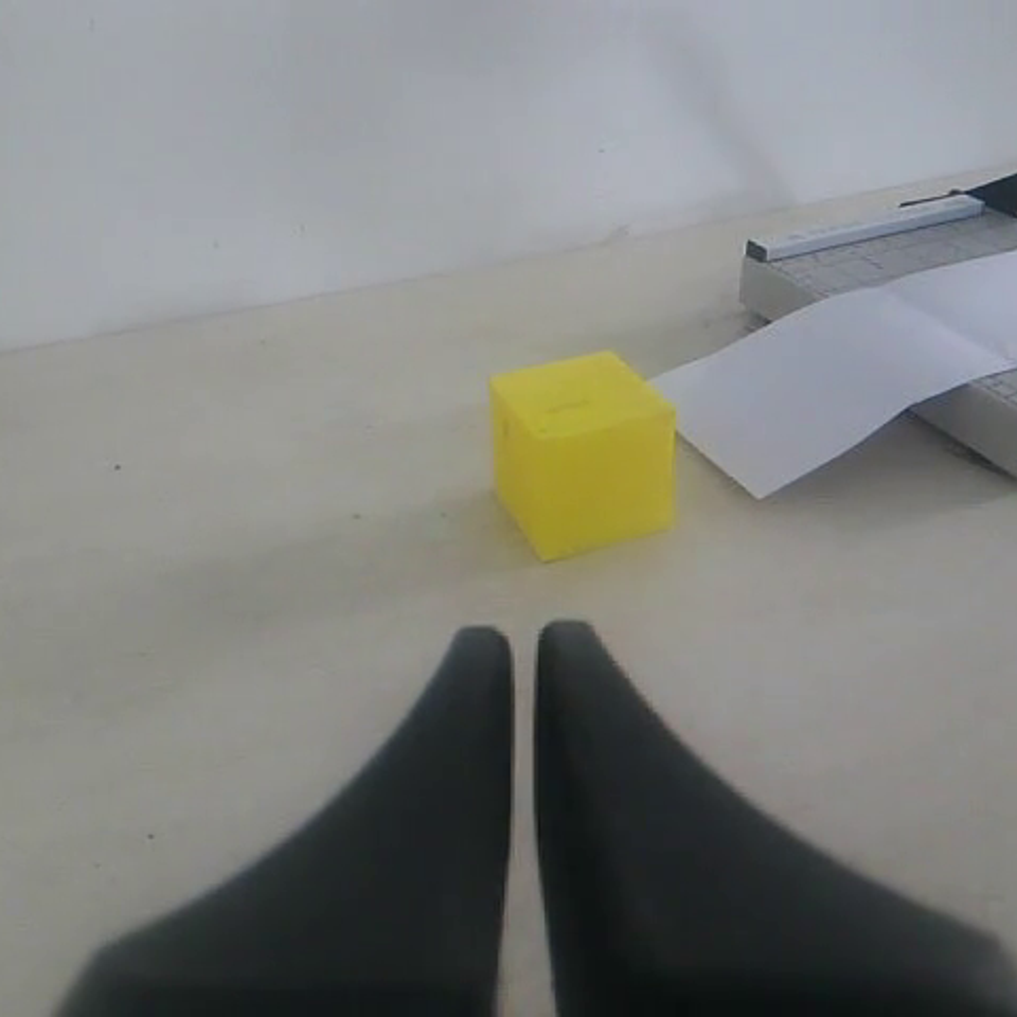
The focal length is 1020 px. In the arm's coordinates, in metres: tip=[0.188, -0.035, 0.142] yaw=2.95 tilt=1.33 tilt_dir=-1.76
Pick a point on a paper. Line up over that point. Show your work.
Paper: at (789, 397)
Going straight down, the gripper lands: below the image
Offset right in the image ~ 0.135 m
Offset up in the image ~ 0.332 m
Image right, in the arm's axes = (cos(yaw), sin(yaw)) = (cos(2.95), sin(2.95)) = (-0.982, 0.190)
Image up, in the arm's axes = (-sin(yaw), cos(yaw)) = (-0.190, -0.982)
Move = offset right * image right + offset up * image up = 0.135 * (-0.982, 0.190) + 0.332 * (-0.190, -0.982) = (-0.196, -0.300) m
New position = tip + move = (0.188, -0.035) + (-0.196, -0.300) = (-0.008, -0.335) m
Length of the move = sqrt((-0.196)**2 + (-0.300)**2) = 0.358 m
Lined up before moving (within 0.02 m)? 0.358 >= 0.02, so no
